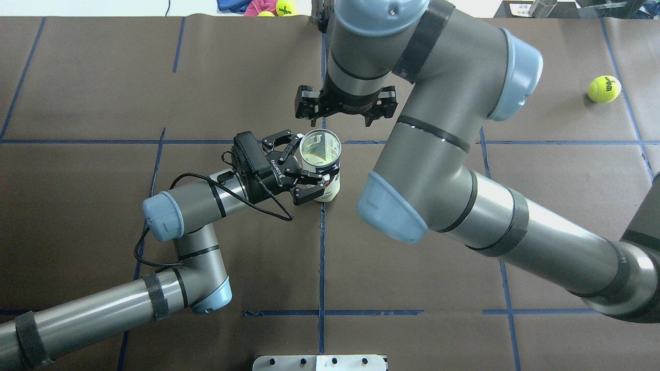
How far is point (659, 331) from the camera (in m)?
0.75
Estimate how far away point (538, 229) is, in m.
0.37
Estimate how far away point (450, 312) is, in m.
0.76
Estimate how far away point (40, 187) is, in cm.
85.0
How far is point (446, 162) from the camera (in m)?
0.33
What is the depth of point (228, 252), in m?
0.80
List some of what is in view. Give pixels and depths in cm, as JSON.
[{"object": "yellow spare tennis ball", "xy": [283, 7], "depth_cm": 112.4}, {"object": "blue cloth", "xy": [235, 6], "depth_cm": 117.3}, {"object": "small metal cup", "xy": [539, 8], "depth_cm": 107.6}]
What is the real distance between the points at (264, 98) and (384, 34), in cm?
66.8
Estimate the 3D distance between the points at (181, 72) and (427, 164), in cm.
85.5
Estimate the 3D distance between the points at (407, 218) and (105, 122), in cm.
88.3
